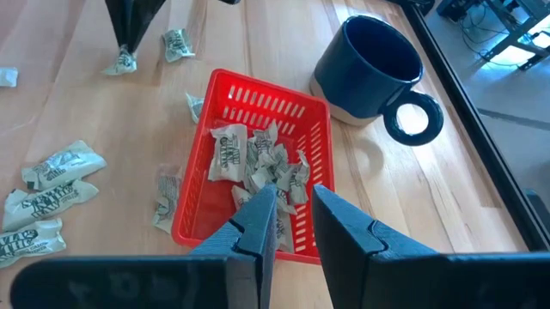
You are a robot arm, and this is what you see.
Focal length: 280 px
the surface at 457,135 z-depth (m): 0.417
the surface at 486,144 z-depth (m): 0.402
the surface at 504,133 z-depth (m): 2.148
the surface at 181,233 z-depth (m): 0.172
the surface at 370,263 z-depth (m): 0.060
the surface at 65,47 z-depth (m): 0.266
